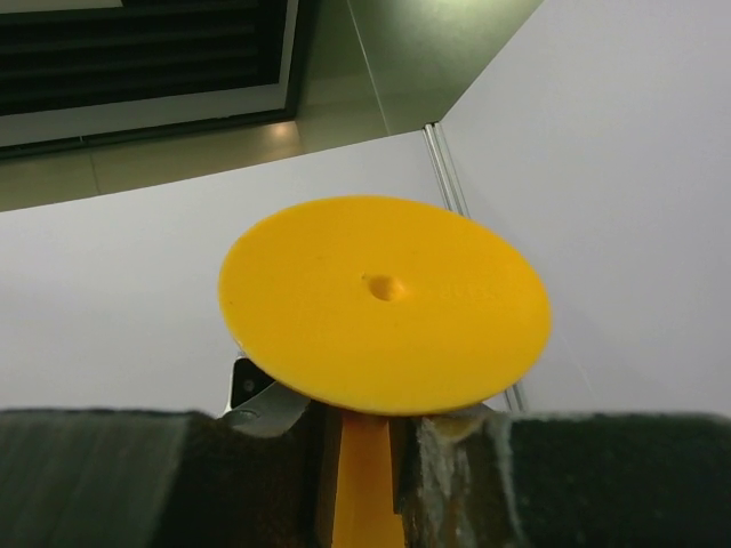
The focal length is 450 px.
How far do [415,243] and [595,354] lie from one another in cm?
62.3

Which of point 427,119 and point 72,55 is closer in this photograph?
point 427,119

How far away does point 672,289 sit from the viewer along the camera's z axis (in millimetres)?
505

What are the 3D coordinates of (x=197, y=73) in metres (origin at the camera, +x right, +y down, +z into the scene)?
(-0.814, -0.970, 2.091)

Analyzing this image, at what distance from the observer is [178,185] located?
0.81 metres

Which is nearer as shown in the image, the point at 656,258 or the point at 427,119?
the point at 656,258

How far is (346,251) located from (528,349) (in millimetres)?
46

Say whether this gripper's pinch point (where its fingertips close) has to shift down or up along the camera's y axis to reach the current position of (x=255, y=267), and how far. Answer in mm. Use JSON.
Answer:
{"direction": "up", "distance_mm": 21}

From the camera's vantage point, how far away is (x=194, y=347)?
2.449 feet

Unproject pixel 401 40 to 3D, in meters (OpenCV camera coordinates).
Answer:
(0.081, -0.609, 1.133)

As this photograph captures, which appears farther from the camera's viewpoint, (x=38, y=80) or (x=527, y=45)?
(x=38, y=80)

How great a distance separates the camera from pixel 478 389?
0.08m

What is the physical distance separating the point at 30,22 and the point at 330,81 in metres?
1.20

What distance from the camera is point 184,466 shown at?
3.2cm

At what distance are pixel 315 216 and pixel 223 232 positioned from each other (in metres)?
0.73

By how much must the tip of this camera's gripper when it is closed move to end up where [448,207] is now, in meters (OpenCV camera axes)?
(0.157, -0.161, 0.738)

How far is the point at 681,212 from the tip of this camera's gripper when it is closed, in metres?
0.48

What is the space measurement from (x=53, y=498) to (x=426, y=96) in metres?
1.15

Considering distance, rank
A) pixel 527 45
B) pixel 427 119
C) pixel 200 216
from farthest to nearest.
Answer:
pixel 427 119, pixel 200 216, pixel 527 45

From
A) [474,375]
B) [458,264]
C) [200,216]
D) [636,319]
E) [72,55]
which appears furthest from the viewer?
[72,55]

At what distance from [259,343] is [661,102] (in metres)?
0.56

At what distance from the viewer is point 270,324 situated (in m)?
0.09

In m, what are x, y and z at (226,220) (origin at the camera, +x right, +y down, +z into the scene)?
(-0.259, -0.106, 0.809)

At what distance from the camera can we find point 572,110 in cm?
59.0

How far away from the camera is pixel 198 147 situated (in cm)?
227.7

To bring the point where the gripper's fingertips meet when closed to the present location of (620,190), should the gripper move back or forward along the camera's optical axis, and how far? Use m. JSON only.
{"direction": "forward", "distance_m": 0.395}

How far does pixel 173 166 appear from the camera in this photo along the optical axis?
222.4 centimetres
